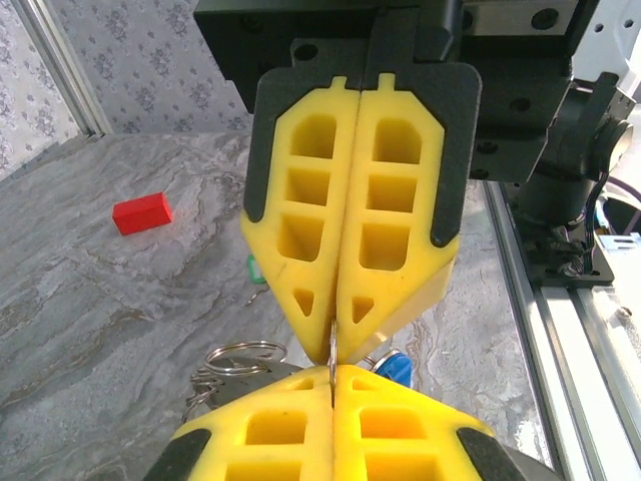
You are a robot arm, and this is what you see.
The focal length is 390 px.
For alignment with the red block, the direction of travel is left.
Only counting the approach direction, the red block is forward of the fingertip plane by 36.1 cm.
